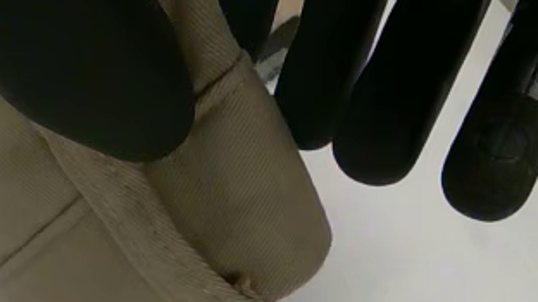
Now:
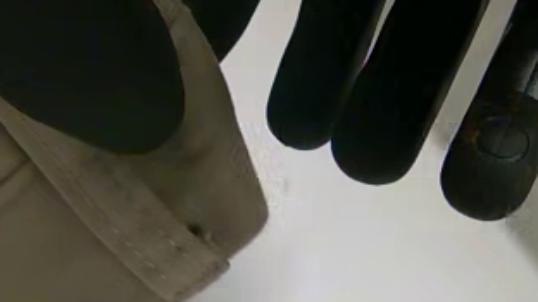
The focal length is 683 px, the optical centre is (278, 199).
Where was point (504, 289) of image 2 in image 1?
out of view
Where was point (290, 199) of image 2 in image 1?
out of view
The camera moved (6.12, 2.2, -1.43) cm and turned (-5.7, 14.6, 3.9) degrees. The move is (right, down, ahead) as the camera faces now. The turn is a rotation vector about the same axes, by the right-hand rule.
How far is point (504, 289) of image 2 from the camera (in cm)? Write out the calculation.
In image 1: out of view, so can't triangulate
Depth by eye ~ 58.1 cm
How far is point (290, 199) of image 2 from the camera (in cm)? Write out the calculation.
In image 1: out of view, so can't triangulate
Depth by eye ~ 41.9 cm
